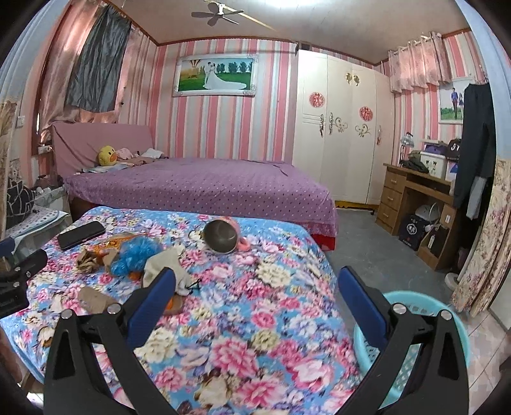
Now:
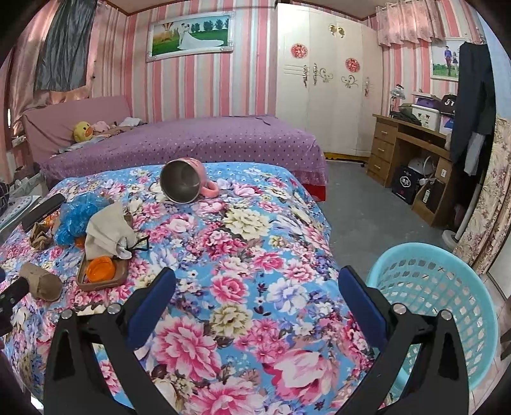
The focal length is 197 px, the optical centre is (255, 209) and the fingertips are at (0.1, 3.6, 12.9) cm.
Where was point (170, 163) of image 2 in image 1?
[212, 221]
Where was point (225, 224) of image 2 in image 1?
[258, 275]
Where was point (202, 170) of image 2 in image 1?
[238, 228]
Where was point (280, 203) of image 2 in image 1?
[299, 260]
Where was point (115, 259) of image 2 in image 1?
[174, 294]
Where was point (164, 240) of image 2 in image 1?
[211, 283]
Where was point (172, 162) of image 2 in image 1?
[214, 221]
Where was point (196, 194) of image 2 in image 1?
[233, 248]
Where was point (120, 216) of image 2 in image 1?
[175, 261]
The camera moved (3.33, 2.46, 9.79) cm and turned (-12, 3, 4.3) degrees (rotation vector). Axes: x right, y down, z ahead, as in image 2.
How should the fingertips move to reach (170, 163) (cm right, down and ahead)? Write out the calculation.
In image 1: (212, 221)
Lens distortion: too large to triangulate
Depth: about 30.8 cm
Right of the camera: about -14.6 cm
Down from the camera: about -7.8 cm
Offset = (right, down, depth) - fingertips = (-14.6, -7.8, 30.8) - (0.1, 3.6, 12.9) = (-14.7, -11.4, 17.9) cm
Between the fingers? no
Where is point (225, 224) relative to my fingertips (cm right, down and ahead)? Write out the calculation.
In image 1: (258, 275)
Lens distortion: small
Corrected for the turn = (258, 275) rotated by (12, -3, -4.3) degrees = (251, 232)
Parallax in x = 251 - 225 = 26 px
Pixels from centre = 251 - 255 = -4 px
Depth = (focal length * move right - pixels from centre * move ahead) / parallax = (197 * 3.33 - (-4) * 9.79) / 26 = (656.01 - (-39.16)) / 26 = 695.17 / 26 = 26.7 cm
Right of the camera = (x - centre x) * depth / focal length = (225 - 255) * 26.7 / 197 = -4.1 cm
Down from the camera = (y - centre y) * depth / focal length = (224 - 209) * 26.7 / 197 = 2.0 cm
Offset = (right, down, depth) - fingertips = (-4.1, 2.0, 26.7) - (0.1, 3.6, 12.9) = (-4.2, -1.6, 13.8) cm
Between the fingers? no
